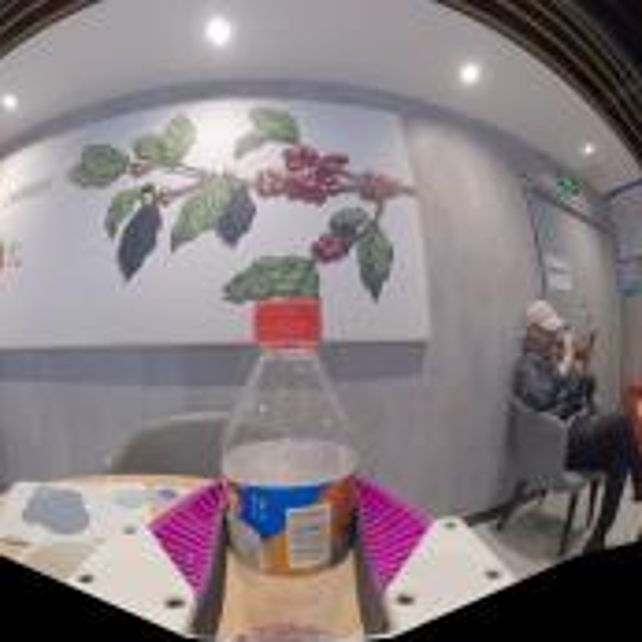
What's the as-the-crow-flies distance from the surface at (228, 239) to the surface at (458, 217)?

It's about 115 cm.

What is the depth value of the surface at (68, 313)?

The depth is 110 cm.

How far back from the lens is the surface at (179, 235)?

Maybe 122 cm.

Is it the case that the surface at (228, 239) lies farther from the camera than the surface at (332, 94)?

No.

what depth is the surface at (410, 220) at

144 cm from the camera.

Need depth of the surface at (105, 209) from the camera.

Approximately 116 cm.

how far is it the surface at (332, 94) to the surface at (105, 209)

Around 130 cm, point to point.

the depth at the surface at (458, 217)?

154 cm, roughly.

